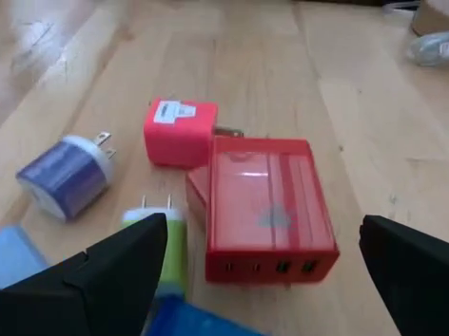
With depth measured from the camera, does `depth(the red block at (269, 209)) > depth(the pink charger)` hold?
No.

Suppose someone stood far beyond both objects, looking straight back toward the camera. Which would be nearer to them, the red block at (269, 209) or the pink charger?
The pink charger.

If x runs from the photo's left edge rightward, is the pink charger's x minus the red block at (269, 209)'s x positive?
No.

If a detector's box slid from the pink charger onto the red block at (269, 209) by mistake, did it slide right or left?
Right.

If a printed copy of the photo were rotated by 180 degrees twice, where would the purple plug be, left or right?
Left.

